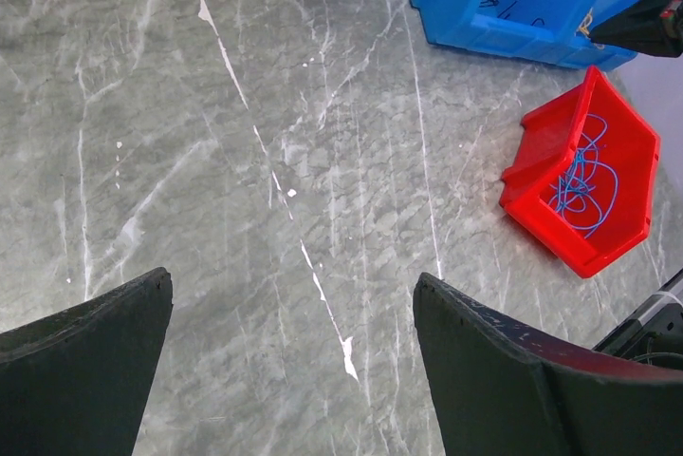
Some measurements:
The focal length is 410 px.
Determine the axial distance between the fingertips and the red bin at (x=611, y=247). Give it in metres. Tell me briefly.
To be level with the red bin at (x=611, y=247), the gripper must still advance 0.16 metres.
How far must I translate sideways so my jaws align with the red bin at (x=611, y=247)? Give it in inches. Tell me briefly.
Laterally, the red bin at (x=611, y=247) lies away from the gripper tips by 12 inches right.
